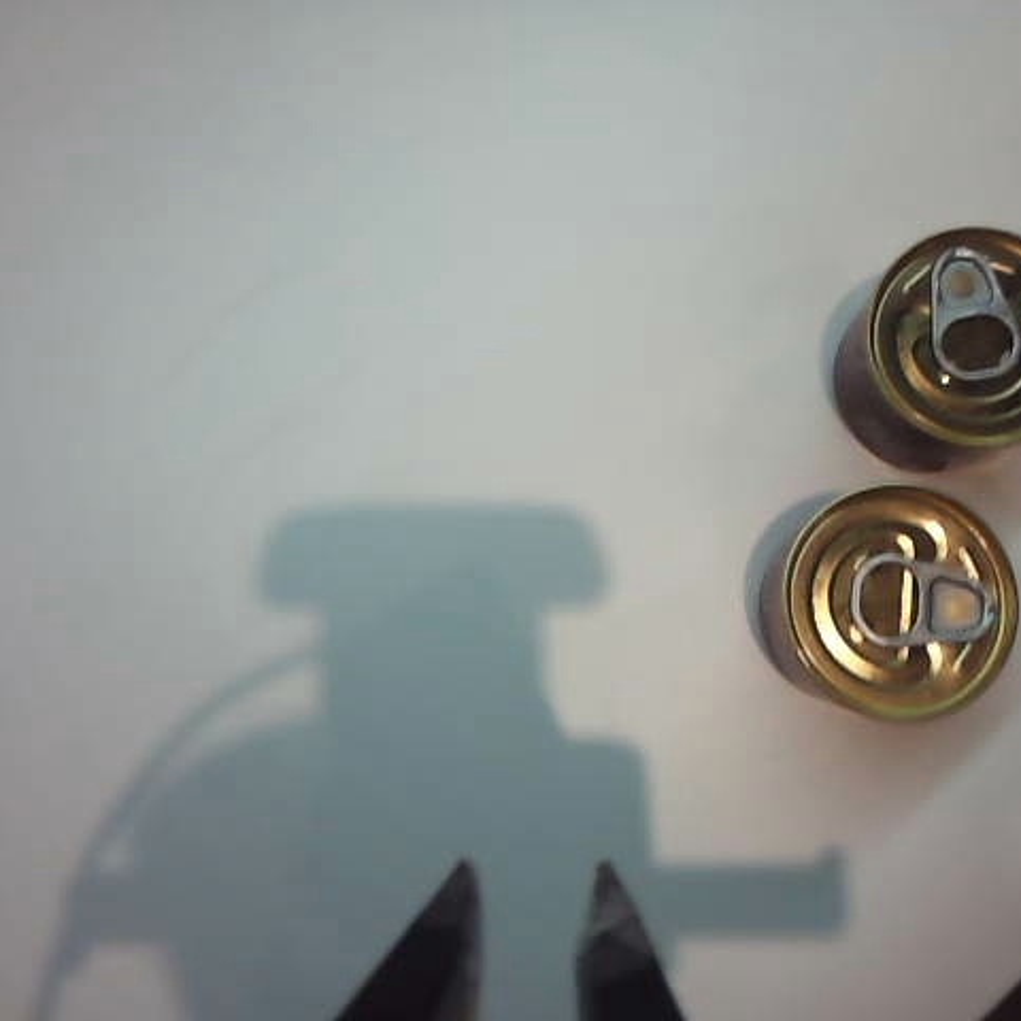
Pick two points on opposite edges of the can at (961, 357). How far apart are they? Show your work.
Actual size ~ 5.2 cm
Opposite edges: (921, 242), (993, 447)
Size in the image = sqrt((993 - 921)**2 + (447 - 242)**2) = 217 px
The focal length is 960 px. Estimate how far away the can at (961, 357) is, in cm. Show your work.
Depth = focal length * actual size / size in the image = 960 * 5.2 / 217 = 23.0 cm
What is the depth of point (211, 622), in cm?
25.0
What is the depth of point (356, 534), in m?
0.254
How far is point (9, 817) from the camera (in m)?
0.241
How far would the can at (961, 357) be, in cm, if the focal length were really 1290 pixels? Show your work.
Depth = focal length * actual size / size in the image = 1290 * 5.2 / 217 = 30.9 cm
